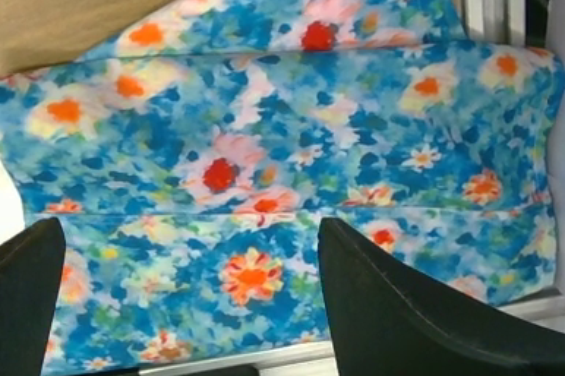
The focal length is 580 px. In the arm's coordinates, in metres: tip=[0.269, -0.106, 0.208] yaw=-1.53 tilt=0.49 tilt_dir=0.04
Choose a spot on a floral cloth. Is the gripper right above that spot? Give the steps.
Floral cloth: at (311, 87)
Spot straight below the gripper: (200, 69)
Error right in the picture ≈ 0.061 m
Error up in the picture ≈ -0.009 m
Picture right, in the arm's axes = (cos(yaw), sin(yaw)) = (cos(-1.53), sin(-1.53)) = (0.041, -0.999)
Picture up, in the arm's axes = (-sin(yaw), cos(yaw)) = (0.999, 0.041)
Move = error right * picture right + error up * picture up = 0.061 * (0.041, -0.999) + (-0.009) * (0.999, 0.041) = (-0.006, -0.061) m
Target = tip + move = (0.269, -0.106) + (-0.006, -0.061) = (0.263, -0.167) m
Length of the move = sqrt((-0.006)^2 + (-0.061)^2) = 0.061 m
Lined up (within 0.02 m)? 0.061 >= 0.02, so no
